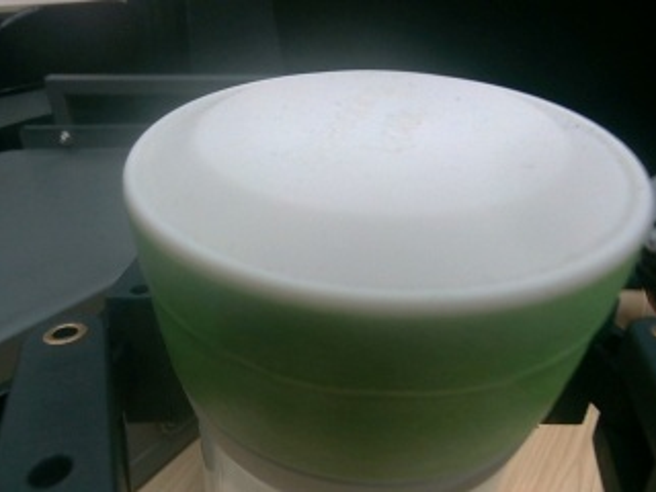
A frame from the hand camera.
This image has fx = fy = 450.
Are the camera and point (x=644, y=468) more than 0.14 meters apart? Write 1 for yes and 0 for no.
0
Which is farther away in this picture, point (x=531, y=298) or point (x=622, y=419)?
point (x=622, y=419)
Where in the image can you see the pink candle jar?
not in the image
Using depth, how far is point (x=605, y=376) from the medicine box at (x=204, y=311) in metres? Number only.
medicine box not visible
Give a pixel on the jar, and its distance along the optical axis in metres.
(x=380, y=339), 0.047 meters
